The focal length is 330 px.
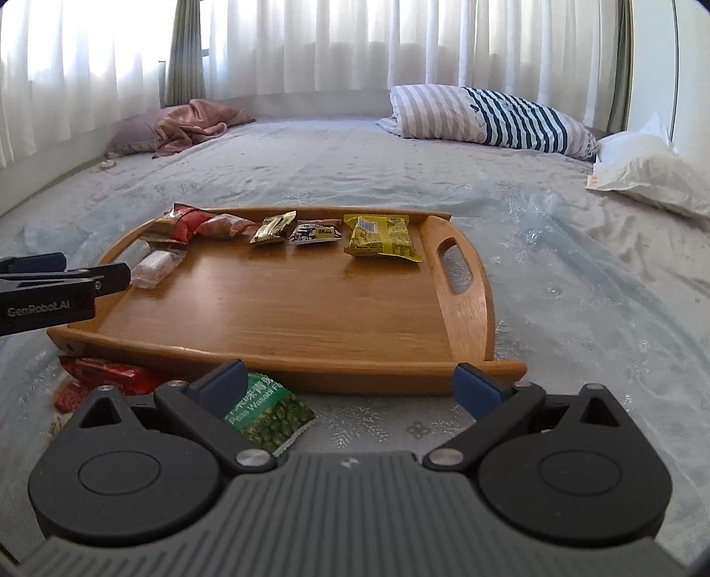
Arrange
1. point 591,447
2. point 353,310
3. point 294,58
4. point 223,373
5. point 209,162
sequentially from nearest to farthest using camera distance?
1. point 591,447
2. point 223,373
3. point 353,310
4. point 209,162
5. point 294,58

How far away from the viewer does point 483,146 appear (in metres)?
1.02

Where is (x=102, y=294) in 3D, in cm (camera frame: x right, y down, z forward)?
(-14.7, 0.7, 15.6)

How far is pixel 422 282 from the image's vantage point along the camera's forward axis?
0.29 m

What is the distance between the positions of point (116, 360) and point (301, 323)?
14.7 cm

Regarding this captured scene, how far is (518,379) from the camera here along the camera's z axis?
186mm

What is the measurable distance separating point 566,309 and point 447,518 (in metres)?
0.30

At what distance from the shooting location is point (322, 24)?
49.26 inches

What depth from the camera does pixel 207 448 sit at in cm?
5.9

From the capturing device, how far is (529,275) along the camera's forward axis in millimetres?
315

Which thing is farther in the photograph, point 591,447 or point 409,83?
point 409,83

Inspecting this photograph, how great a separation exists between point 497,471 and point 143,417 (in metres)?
0.09

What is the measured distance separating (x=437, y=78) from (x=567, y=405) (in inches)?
65.57

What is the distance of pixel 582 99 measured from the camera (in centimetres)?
122.0

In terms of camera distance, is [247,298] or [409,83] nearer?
[247,298]

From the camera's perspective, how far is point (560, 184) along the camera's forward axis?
27.59 inches

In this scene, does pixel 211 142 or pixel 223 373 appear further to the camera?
pixel 211 142

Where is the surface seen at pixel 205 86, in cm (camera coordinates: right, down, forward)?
(-77.1, -104.0, 141.2)

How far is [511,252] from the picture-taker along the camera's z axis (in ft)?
1.17

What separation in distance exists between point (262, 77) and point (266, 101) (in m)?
0.14

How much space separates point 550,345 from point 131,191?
572mm

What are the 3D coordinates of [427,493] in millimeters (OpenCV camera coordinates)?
(13, 35, 46)

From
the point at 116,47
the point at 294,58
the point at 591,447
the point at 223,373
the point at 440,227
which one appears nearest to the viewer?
the point at 591,447
